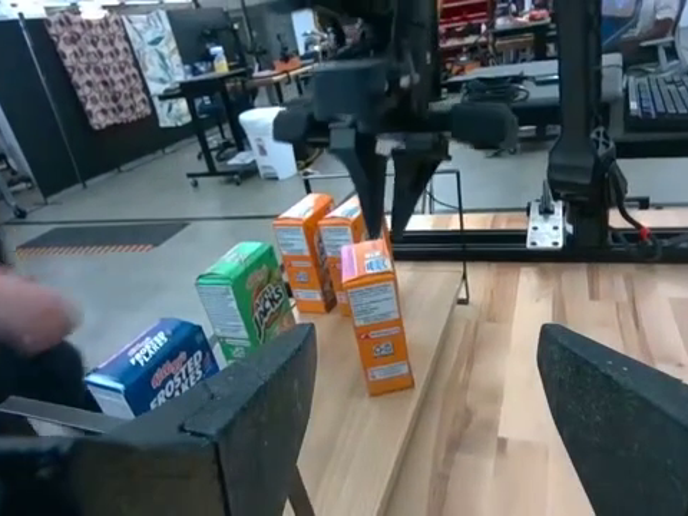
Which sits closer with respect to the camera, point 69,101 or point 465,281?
point 465,281

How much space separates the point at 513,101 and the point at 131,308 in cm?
239.2

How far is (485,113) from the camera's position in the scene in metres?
0.302

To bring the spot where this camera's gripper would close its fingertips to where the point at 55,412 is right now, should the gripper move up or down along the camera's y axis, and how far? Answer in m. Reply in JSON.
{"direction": "down", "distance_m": 0.067}

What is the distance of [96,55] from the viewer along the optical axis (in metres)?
5.288

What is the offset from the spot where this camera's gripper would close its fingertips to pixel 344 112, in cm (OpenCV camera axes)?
(-1.9, -11.4, 19.5)

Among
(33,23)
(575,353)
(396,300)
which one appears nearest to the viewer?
(575,353)

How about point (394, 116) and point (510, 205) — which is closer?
point (394, 116)

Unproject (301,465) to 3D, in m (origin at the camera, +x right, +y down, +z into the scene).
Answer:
(-0.033, 0.164, 0.370)

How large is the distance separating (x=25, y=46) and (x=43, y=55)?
6.34 inches

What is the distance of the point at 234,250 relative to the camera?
0.461m

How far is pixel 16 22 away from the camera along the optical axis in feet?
15.356

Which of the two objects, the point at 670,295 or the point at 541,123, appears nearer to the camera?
the point at 670,295

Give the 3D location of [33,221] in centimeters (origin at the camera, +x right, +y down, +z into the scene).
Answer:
(-290.3, -34.3, 461.9)

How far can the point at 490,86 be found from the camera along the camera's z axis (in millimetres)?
1056

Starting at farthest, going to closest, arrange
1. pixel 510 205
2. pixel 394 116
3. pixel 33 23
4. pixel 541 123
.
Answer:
1. pixel 33 23
2. pixel 510 205
3. pixel 541 123
4. pixel 394 116

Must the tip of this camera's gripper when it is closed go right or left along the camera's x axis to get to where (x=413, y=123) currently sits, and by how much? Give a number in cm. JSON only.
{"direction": "right", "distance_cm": 3.1}

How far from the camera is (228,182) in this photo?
180.44 inches

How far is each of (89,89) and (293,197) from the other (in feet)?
9.821

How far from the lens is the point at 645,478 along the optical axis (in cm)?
6.5

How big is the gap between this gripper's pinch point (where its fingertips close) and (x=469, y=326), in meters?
0.469

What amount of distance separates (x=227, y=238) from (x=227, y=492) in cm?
339.0

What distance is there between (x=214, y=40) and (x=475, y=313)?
175.41 inches

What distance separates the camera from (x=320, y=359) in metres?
0.488

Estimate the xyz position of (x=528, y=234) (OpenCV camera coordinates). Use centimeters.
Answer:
(28.1, -3.6, 68.4)

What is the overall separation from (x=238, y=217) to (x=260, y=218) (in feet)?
0.724

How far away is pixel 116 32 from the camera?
17.820ft
